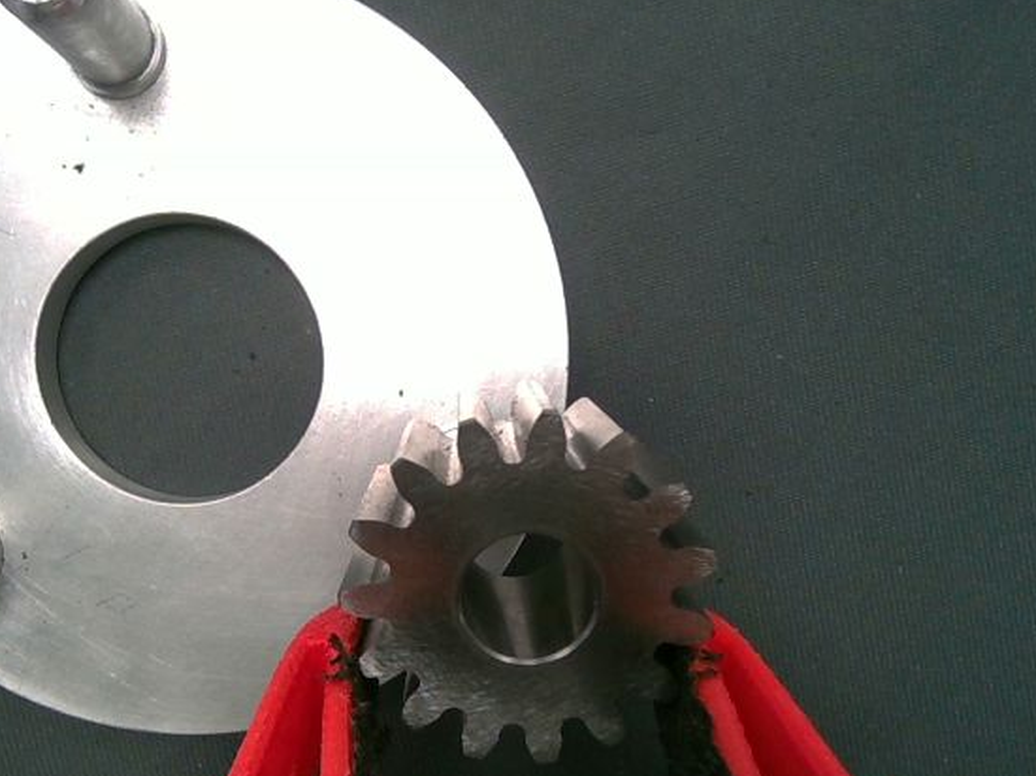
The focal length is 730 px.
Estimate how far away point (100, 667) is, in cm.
13.3
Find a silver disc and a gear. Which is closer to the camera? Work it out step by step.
Silver disc: at (298, 123), depth ≈ 11.6 cm
Gear: at (582, 579), depth ≈ 8.1 cm
Depths: 8.1 < 11.6
Closer: gear
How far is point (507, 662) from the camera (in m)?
0.079
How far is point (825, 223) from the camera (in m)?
0.132
